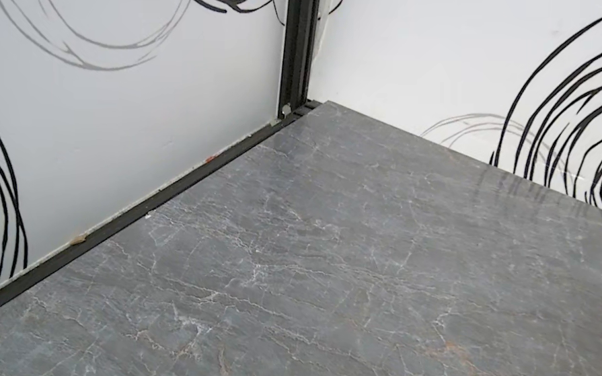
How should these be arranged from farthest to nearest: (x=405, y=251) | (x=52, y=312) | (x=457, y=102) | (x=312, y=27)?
1. (x=312, y=27)
2. (x=457, y=102)
3. (x=405, y=251)
4. (x=52, y=312)

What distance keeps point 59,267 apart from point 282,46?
0.41 m

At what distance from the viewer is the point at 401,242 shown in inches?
15.79

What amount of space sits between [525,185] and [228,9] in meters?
0.37

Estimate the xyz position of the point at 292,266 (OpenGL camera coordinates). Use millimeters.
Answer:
(-7, -61, -355)

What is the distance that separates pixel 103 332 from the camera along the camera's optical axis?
0.28 metres

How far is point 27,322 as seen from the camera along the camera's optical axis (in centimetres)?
27.7

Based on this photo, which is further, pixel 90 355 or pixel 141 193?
pixel 141 193

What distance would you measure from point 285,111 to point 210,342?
0.43m

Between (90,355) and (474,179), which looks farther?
(474,179)

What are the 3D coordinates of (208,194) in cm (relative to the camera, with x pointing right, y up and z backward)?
(-8.6, -0.8, -41.9)

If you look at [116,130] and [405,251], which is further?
[116,130]

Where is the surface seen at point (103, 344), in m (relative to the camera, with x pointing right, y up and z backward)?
(-0.126, -0.094, -0.272)

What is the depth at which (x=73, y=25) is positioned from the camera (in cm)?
36.3

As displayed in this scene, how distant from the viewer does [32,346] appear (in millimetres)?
263

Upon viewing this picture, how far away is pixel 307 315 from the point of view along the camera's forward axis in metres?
0.32

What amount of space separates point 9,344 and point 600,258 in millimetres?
487

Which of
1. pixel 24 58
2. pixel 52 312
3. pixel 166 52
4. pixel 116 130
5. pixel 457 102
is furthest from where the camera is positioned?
pixel 457 102

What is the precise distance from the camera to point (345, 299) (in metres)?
0.33

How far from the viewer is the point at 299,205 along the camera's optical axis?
42.4cm

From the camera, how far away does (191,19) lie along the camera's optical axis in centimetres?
47.1

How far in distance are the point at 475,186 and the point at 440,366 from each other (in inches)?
9.76

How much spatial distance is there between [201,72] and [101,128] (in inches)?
5.27
